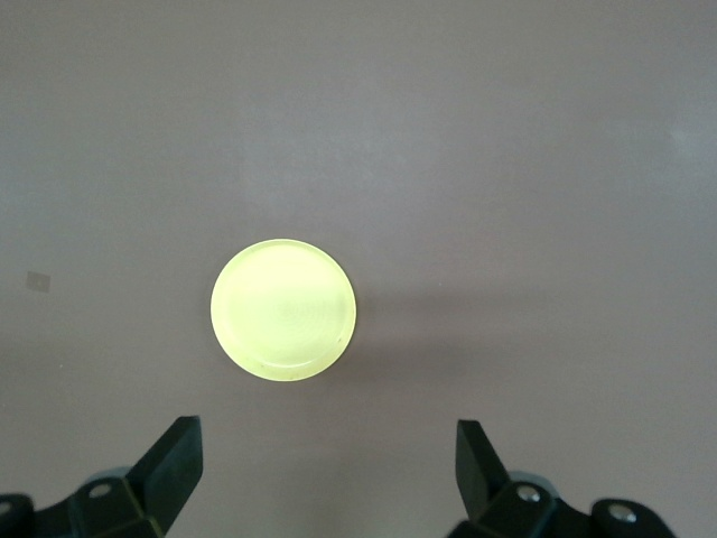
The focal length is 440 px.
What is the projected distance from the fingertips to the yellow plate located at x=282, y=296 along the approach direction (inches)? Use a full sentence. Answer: The axial distance from the jaws to the yellow plate located at x=282, y=296 is 15.9 in.
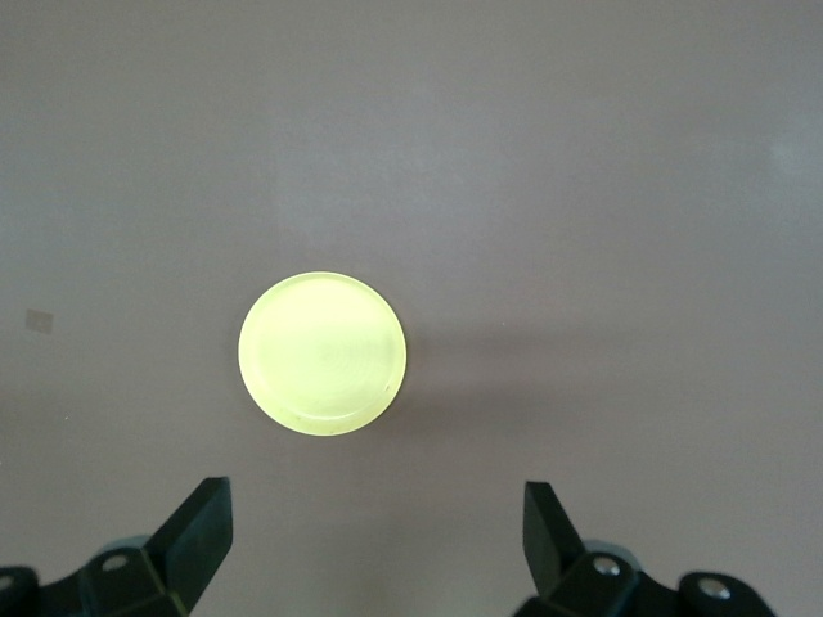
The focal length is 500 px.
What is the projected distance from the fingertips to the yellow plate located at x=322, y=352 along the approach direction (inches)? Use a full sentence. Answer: The axial distance from the jaws to the yellow plate located at x=322, y=352 is 15.8 in.
